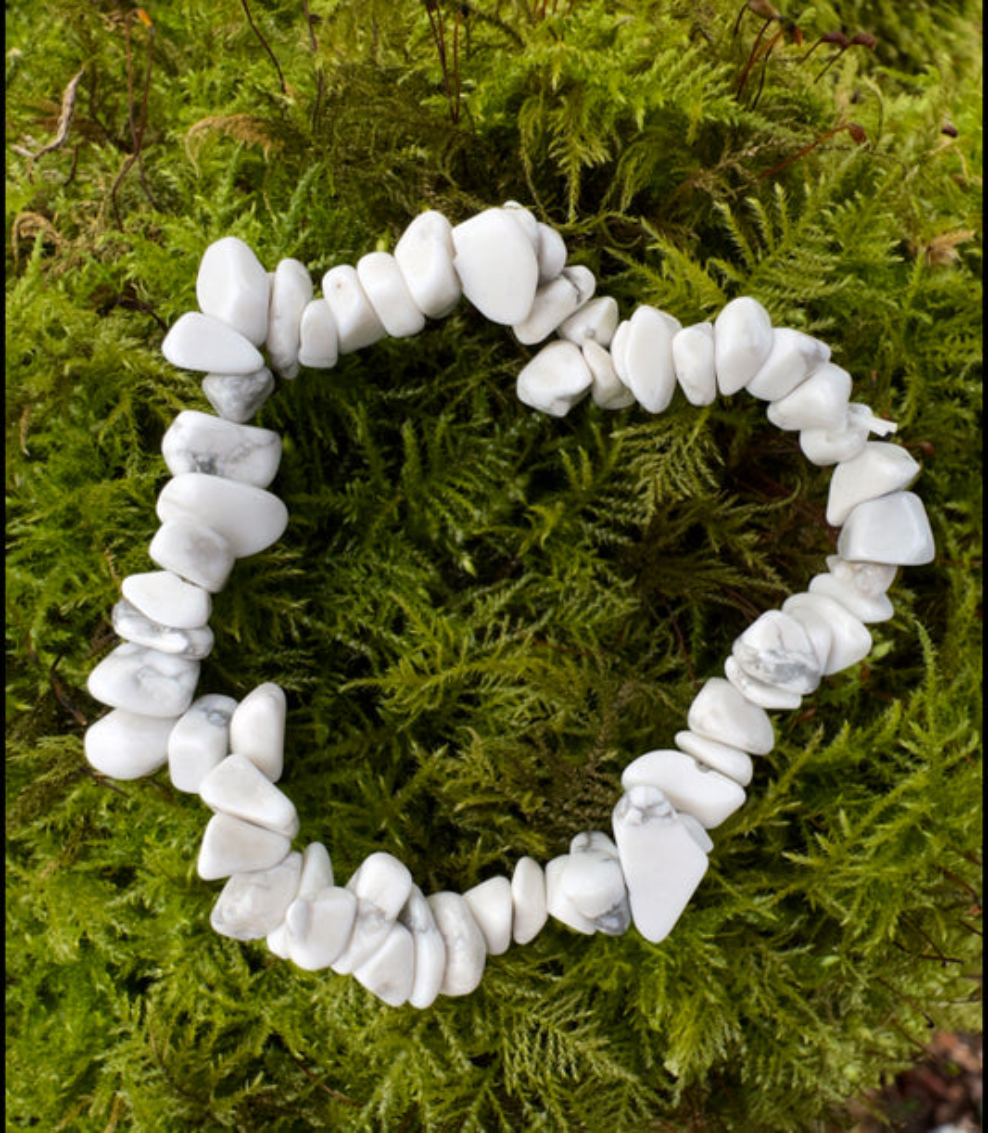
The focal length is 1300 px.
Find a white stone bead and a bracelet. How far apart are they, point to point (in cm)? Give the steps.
White stone bead: at (655, 859), depth ≈ 11.9 cm
Bracelet: at (553, 381), depth ≈ 12.2 cm
Gap across the image ≈ 4.5 cm
Depth gap = 12.2 - 11.9 = 0.3 cm
Distance = √(gap across the image² + depth gap²) = √(4.5² + 0.3²) = 4.5 cm
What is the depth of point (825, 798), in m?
0.131
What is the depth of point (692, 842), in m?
0.119
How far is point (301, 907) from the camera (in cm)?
11.6
